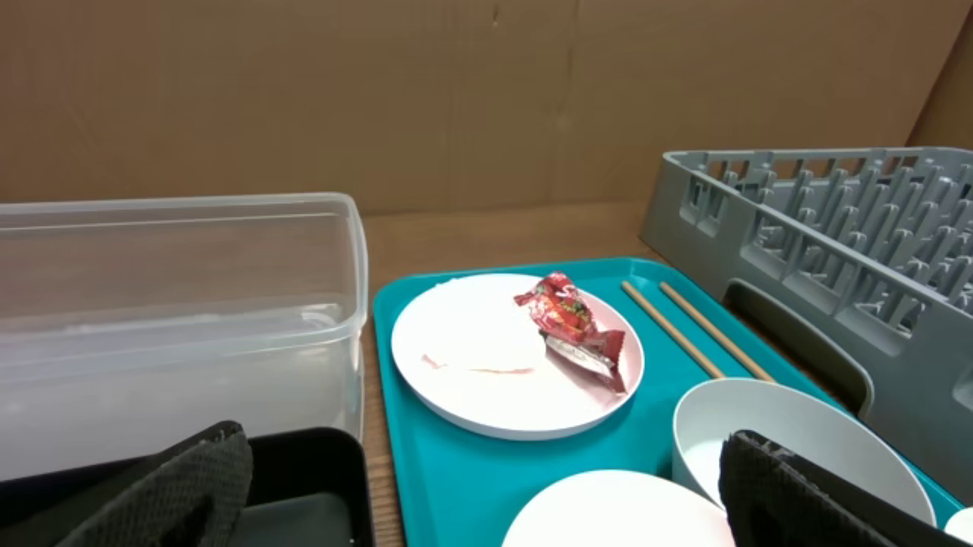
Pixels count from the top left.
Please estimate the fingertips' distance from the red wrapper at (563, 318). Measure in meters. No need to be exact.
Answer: ~0.30 m
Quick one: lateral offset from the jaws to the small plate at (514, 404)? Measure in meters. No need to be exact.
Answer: Right by 0.02 m
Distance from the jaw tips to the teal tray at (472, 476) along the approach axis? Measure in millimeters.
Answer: ~136 mm
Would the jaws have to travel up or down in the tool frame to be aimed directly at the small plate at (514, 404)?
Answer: Down
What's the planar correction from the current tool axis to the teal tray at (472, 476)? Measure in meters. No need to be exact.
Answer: Left by 0.01 m / down by 0.16 m
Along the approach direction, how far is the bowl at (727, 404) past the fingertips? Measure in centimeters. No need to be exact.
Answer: ~17 cm
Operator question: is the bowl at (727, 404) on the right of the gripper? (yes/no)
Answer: Yes
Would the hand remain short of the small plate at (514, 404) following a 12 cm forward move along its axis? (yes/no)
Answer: Yes
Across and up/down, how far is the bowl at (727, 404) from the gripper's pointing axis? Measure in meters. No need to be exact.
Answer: Right by 0.15 m / down by 0.13 m
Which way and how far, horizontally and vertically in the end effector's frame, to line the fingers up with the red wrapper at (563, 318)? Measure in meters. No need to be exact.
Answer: Right by 0.06 m / down by 0.13 m
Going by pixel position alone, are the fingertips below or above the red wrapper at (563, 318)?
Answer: Below
